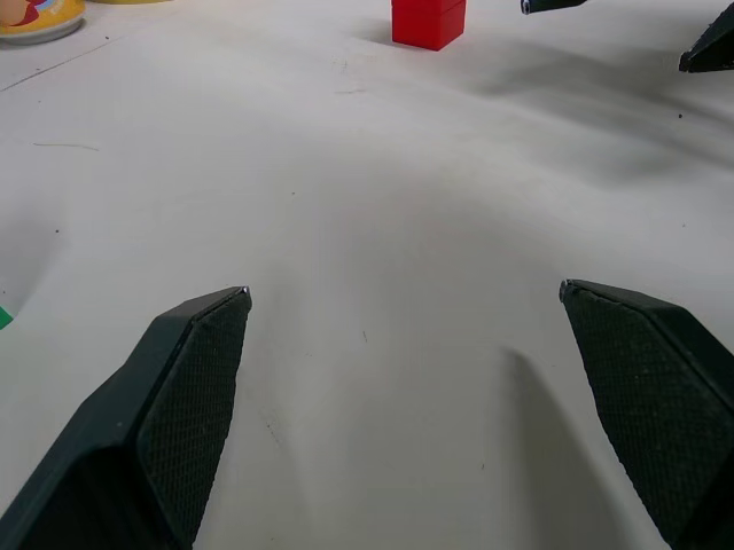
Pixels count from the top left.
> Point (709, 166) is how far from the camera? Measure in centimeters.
16.7 cm
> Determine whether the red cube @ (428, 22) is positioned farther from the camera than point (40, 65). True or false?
false
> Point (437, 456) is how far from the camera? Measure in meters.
0.103 m
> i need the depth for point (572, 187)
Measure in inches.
6.5 in
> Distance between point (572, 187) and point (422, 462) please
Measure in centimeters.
11.6 cm
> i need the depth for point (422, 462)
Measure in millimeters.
102 mm
